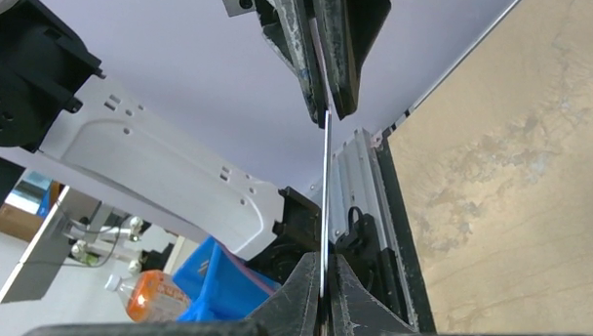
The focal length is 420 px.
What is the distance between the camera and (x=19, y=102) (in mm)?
302

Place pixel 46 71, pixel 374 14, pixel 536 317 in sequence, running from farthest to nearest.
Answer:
1. pixel 46 71
2. pixel 536 317
3. pixel 374 14

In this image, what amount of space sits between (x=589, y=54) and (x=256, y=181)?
32.8 cm

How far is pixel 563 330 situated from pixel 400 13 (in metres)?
0.452

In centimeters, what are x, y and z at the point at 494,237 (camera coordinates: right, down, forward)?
(17.5, 6.2, 35.9)

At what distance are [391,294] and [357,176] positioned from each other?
232mm

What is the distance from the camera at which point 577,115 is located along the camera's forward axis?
0.344 metres

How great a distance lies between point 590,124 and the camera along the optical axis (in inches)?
12.95

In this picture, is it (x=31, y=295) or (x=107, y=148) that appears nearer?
(x=107, y=148)

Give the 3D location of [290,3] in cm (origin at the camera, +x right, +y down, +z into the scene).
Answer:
(-0.2, -4.9, 13.0)

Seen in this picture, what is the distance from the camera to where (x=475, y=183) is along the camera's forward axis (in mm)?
412

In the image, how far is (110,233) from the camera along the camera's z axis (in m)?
1.504

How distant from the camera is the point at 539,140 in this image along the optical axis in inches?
14.47

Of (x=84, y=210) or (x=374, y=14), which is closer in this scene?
(x=374, y=14)

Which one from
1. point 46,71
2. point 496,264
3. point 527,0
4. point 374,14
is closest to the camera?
point 374,14

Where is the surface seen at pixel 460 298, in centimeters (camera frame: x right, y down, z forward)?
(14.5, 11.5, 35.7)

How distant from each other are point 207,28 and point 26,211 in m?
2.902

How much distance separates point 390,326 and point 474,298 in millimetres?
307

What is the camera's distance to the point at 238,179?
0.395m

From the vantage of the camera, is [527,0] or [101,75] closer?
[101,75]

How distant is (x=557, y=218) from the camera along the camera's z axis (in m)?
0.313

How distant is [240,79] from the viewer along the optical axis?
64.4cm

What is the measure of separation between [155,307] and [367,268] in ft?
1.673
